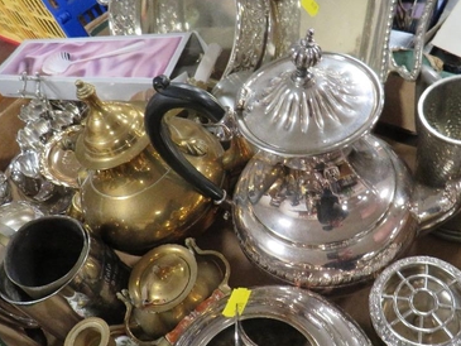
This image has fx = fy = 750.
What's the minimum gripper opening that fits around the teapot finial @ (306, 54)?
A) 1.7 centimeters
B) 8.1 centimeters
C) 3.8 centimeters

A)

So how far is the teapot finial @ (306, 54) from the domed teapot lid @ (308, 102)?
A) 4.4 centimeters
B) 3.0 centimeters
C) 6.5 centimeters
D) 9.5 centimeters

B)

How wide is the brass lidded pot @ (139, 176), for grasping purposes?
A) 4.6 centimeters
B) 10.7 centimeters
C) 7.0 centimeters

B)

I need the width of the domed teapot lid @ (308, 102).
A) 35.0 centimeters
B) 22.4 centimeters
C) 14.4 centimeters
D) 9.2 centimeters

D)

Work out whether the brass lidded pot @ (139, 176) or the teapot finial @ (306, 54) is the more distant one.
A) the teapot finial
B) the brass lidded pot

B)

Depth reading at the domed teapot lid @ (308, 102)?
A) 21.0 centimeters
B) 9.6 centimeters
C) 4.4 centimeters
D) 46.2 centimeters

D)

